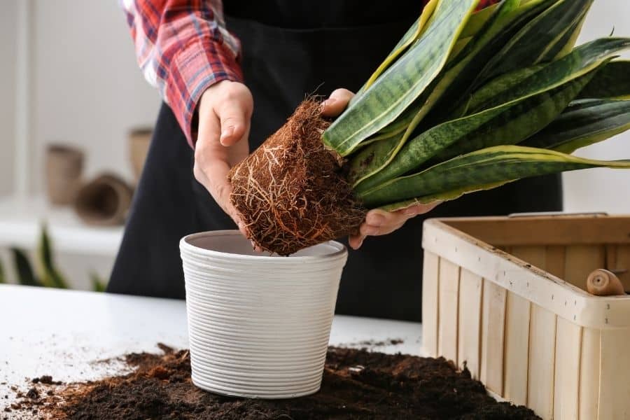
Is the exposed root near <295, 187> nearer than 2 meters to the camera or not?
Answer:
Yes.
Does the pot rim near <249, 257> lie beyond 1.6 meters of the camera?
Answer:
No.
camera to the surface at <153, 275> distance pls
Report lengths in m.
Answer:
About 1.72 meters.
How far from the camera would you say the surface at <486, 19> is? Report lengths in m.
Answer:
About 1.12 meters.
Estimate the camera's range to the surface at <47, 351>. Report lengths in m.
Answer:
About 1.38 meters.
Please tell me the depth of the surface at <581, 264> as seen from the camera. Report lengths in m.
Answer:
About 1.45 meters.
Distance of the exposed root near <295, 187> relative to the pot rim near <249, 257>? Report lengths in m.
Answer:
About 0.08 meters.
